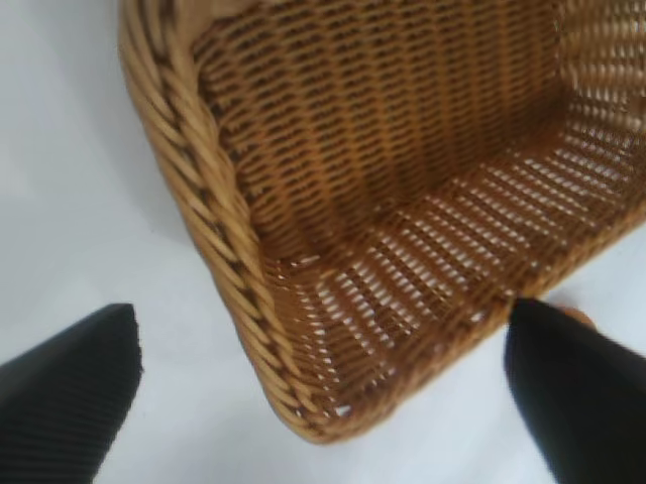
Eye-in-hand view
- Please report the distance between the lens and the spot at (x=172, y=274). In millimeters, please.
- 251 millimeters
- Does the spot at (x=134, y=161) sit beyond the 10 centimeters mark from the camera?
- yes
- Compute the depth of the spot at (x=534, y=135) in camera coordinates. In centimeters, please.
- 32.6 centimeters
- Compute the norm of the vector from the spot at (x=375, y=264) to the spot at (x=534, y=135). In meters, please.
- 0.138 meters
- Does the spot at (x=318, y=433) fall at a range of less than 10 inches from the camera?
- yes
